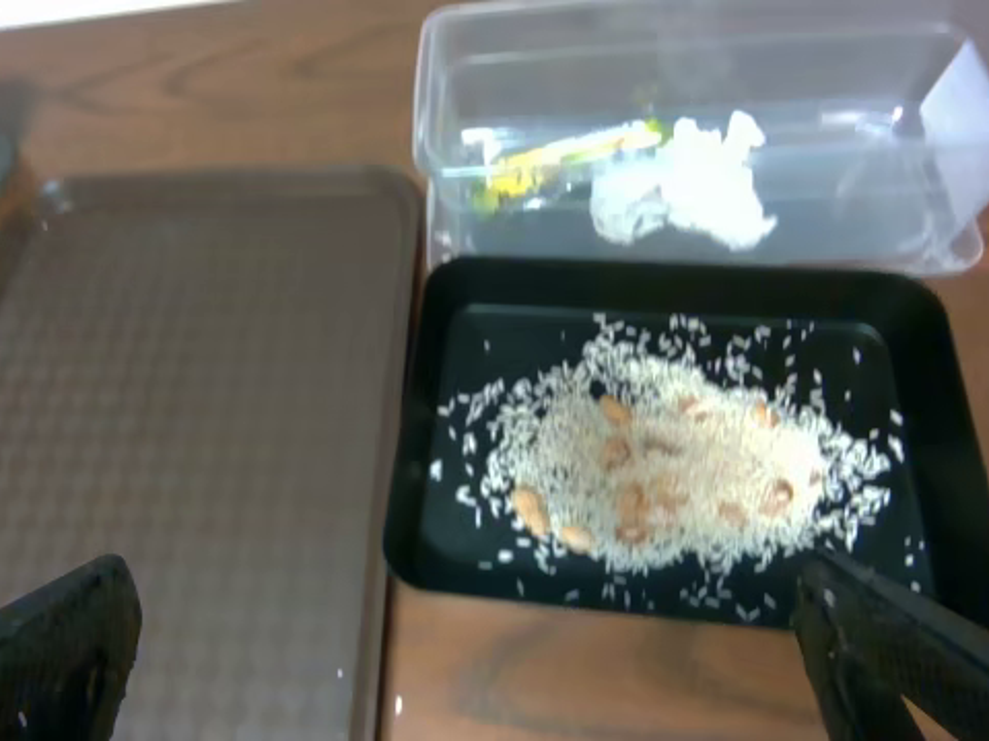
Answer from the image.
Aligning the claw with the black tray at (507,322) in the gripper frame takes 3.1 cm to the right and 7.1 cm down.
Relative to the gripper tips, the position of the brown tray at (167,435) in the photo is higher.
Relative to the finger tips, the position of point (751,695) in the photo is lower.
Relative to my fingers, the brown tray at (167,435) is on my left.
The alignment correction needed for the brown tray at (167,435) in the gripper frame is 16.9 cm to the left and 12.8 cm down.
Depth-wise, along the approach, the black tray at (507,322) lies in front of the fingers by 30.6 cm.
